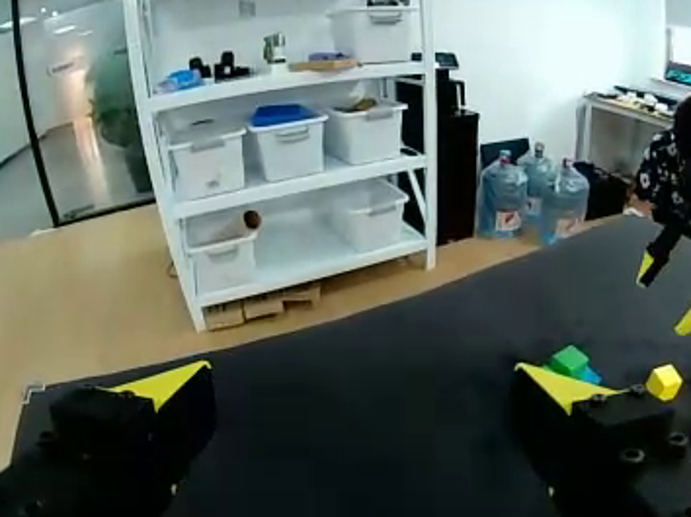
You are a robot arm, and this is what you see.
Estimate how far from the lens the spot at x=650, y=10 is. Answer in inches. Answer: Depth: 82.7 inches.
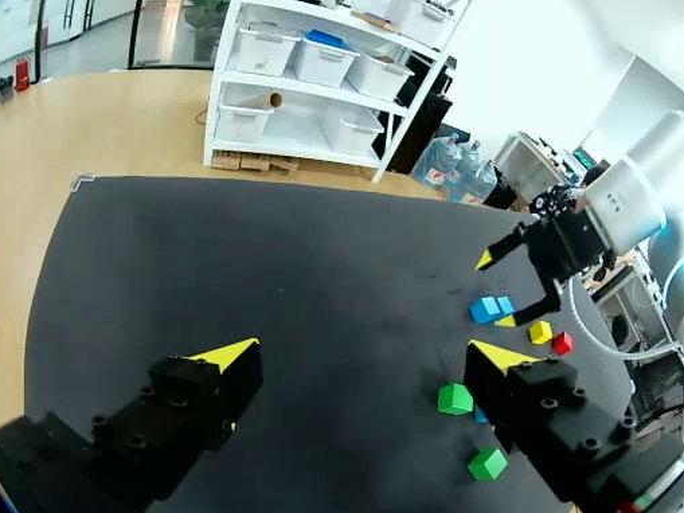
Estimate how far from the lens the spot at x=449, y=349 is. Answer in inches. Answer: Depth: 13.4 inches.
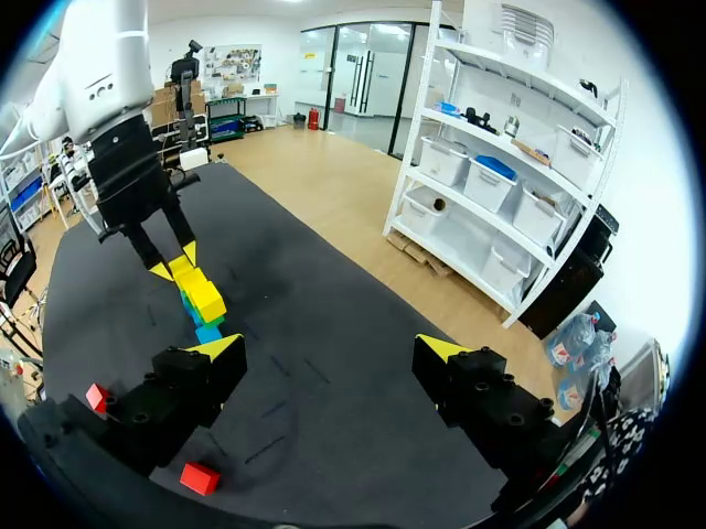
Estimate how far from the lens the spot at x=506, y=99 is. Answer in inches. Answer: Depth: 37.7 inches.
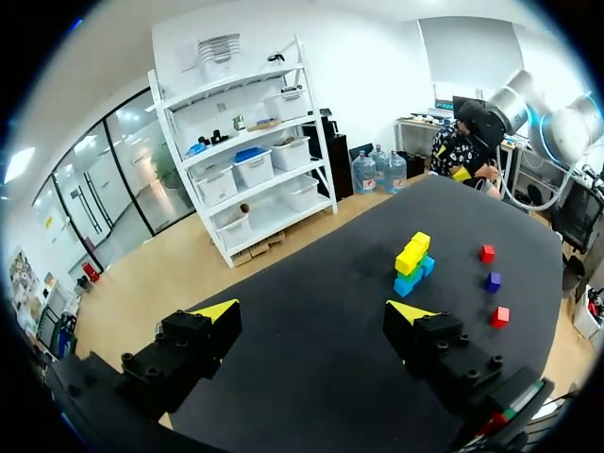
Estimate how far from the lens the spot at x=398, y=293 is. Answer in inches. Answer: Depth: 14.2 inches.
